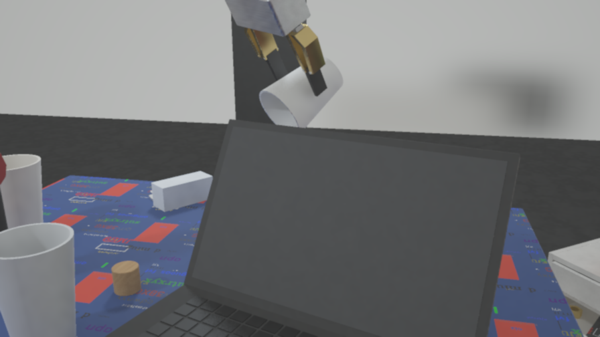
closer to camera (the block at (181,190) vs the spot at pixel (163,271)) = The spot at pixel (163,271)
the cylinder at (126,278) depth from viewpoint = 57.7cm
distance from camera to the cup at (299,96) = 77.1cm
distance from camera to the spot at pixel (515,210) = 82.2cm
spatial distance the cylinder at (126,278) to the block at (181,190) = 27.4cm
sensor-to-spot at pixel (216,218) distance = 58.8cm
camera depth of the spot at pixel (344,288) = 50.1cm
